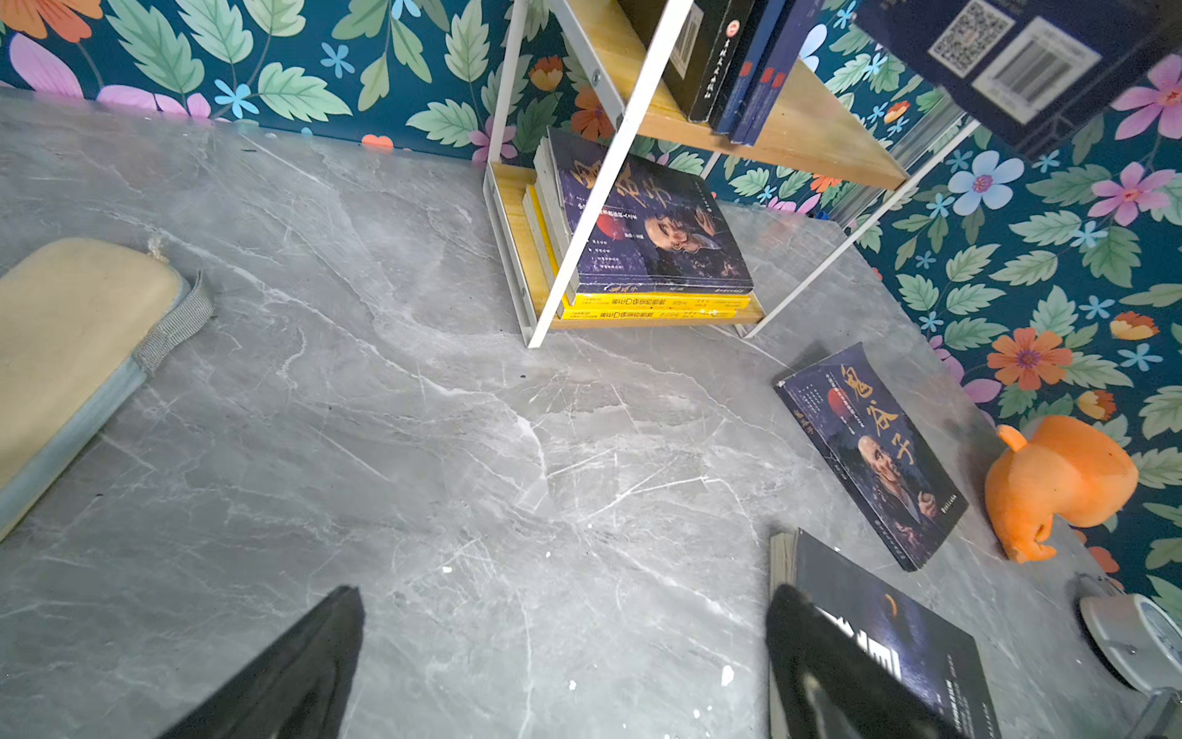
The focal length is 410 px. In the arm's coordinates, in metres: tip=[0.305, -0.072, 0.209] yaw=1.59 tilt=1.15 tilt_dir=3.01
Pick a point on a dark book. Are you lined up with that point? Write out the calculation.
Dark book: at (703, 50)
Going straight down, the gripper lands at: (450, 675)
Error right in the picture ≈ 0.056 m
Error up in the picture ≈ 0.232 m
Picture right, in the arm's axes = (cos(yaw), sin(yaw)) = (cos(1.59), sin(1.59)) = (-0.019, 1.000)
Picture up, in the arm's axes = (-sin(yaw), cos(yaw)) = (-1.000, -0.019)
Move = error right × picture right + error up × picture up = 0.056 × (-0.019, 1.000) + 0.232 × (-1.000, -0.019) = (-0.233, 0.052) m
Target = tip + move = (0.305, -0.072) + (-0.233, 0.052) = (0.072, -0.020) m
Distance to move = √((-0.233)² + 0.052²) = 0.239 m
Lined up (within 0.02 m)? 0.239 ≥ 0.02, so no
